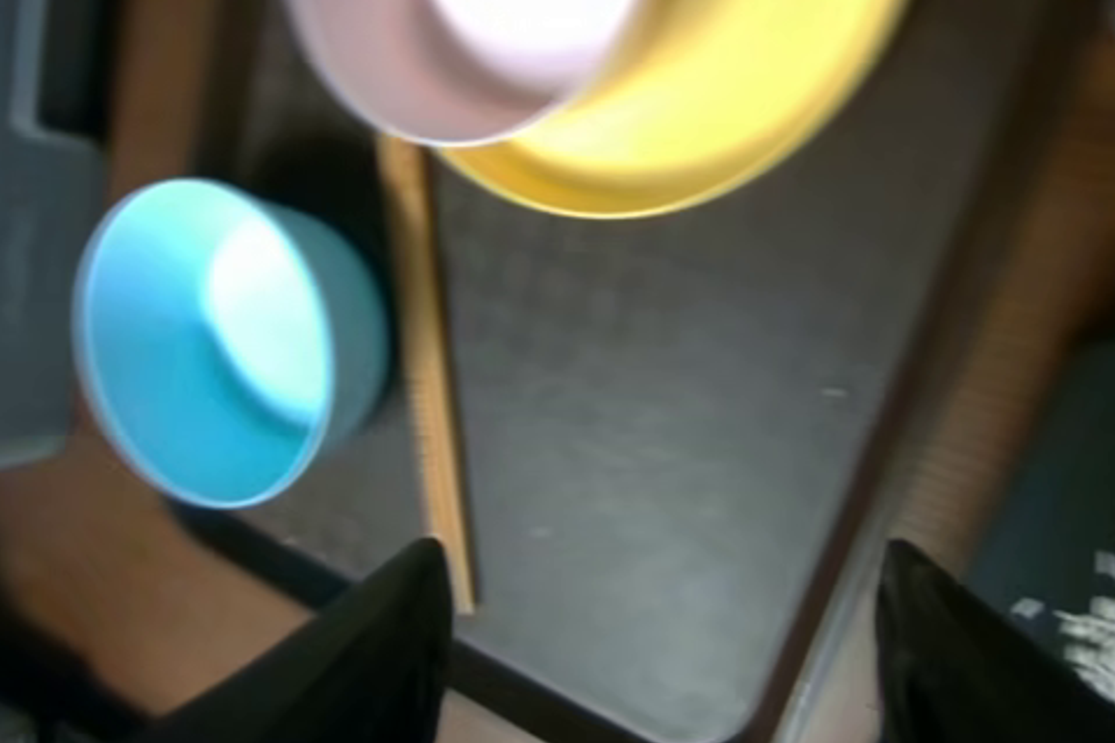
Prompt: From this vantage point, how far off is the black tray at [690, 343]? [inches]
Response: 10.2 inches

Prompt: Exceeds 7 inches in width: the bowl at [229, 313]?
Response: nope

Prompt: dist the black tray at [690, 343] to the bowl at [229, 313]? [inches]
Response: 8.1 inches

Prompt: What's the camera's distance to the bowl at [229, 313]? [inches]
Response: 12.7 inches

